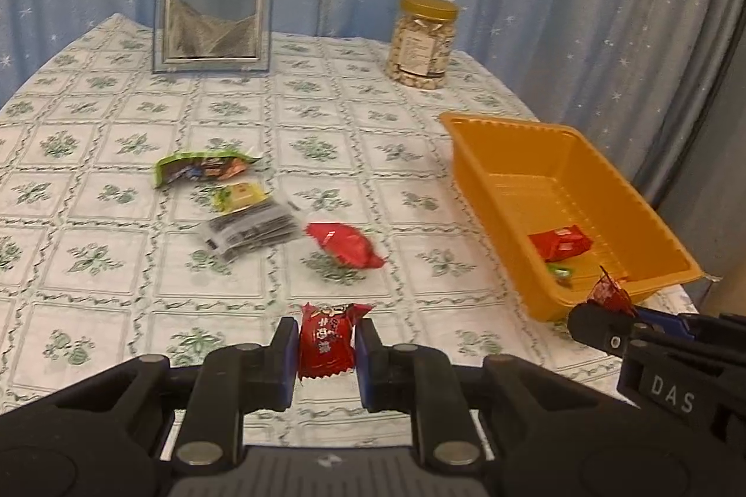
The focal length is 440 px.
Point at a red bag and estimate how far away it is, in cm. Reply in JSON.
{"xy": [345, 246], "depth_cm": 32.8}
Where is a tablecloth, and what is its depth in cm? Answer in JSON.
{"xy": [76, 202], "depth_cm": 37.5}
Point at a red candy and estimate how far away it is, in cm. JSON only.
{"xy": [327, 340], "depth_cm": 14.4}
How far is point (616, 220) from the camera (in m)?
0.423
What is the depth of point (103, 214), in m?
0.368
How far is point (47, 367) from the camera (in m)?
0.247
